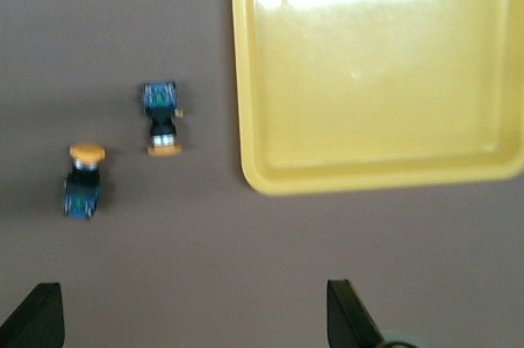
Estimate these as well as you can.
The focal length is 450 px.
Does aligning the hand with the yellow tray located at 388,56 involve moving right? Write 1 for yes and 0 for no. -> 1
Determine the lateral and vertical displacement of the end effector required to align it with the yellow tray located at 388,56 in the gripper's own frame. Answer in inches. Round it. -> 8 inches right / 4 inches up
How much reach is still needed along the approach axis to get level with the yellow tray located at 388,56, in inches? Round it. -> 14 inches
